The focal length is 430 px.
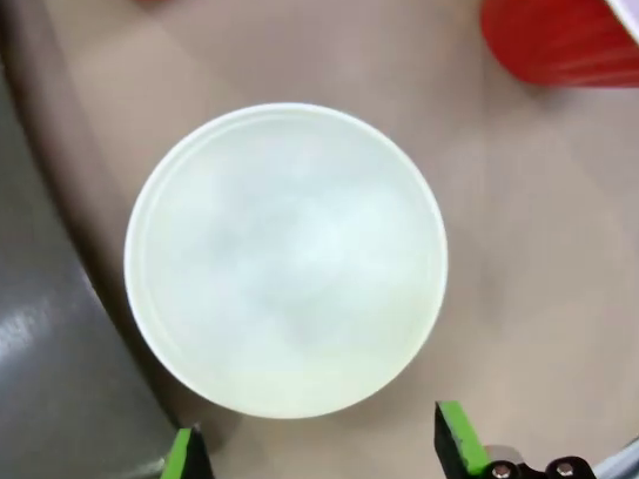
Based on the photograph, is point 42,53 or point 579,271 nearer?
point 42,53

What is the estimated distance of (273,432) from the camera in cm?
19.8

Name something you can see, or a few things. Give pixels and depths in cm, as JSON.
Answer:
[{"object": "white bowl", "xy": [286, 261], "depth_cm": 18.1}]

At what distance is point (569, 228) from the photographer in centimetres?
21.5

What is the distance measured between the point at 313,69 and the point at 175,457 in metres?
0.160

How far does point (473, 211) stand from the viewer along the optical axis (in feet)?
0.662

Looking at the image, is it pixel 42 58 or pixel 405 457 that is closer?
pixel 42 58

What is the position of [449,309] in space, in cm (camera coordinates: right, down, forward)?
(6.6, 3.5, 20.7)

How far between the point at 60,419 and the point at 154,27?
19.4 cm

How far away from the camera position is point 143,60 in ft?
0.537

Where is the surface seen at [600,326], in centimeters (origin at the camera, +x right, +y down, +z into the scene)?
(18.4, 5.4, 23.1)

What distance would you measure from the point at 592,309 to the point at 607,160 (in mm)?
92

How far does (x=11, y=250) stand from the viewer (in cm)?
16.2

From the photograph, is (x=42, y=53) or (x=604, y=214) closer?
(x=42, y=53)

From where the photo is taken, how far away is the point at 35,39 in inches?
5.95

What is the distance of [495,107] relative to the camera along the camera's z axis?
197 millimetres

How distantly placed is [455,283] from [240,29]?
15.7 centimetres

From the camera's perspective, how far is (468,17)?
0.188m
